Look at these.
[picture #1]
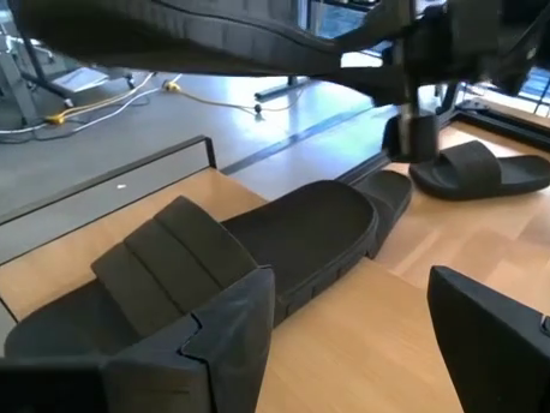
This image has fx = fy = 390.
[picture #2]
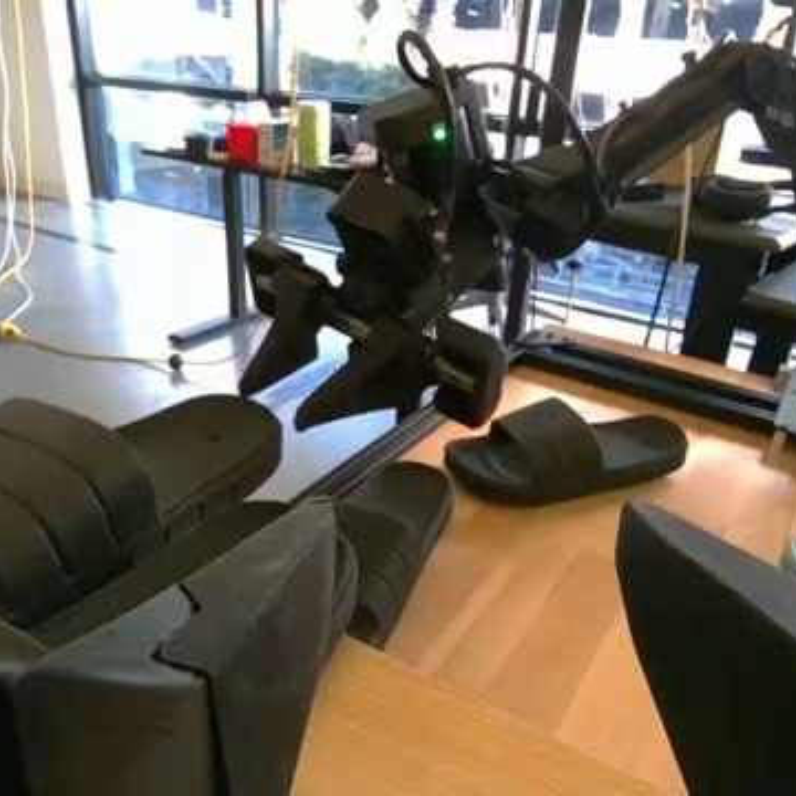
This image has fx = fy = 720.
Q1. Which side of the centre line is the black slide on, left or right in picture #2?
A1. Right.

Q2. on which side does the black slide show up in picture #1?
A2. Right.

